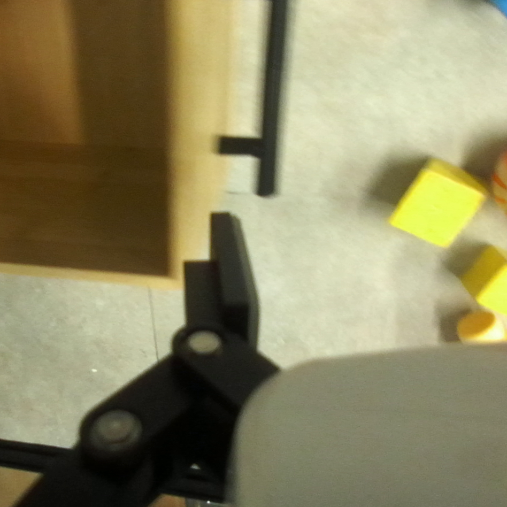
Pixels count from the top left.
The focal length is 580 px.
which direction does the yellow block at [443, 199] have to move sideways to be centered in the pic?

left

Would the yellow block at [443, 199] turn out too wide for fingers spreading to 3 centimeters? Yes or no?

yes

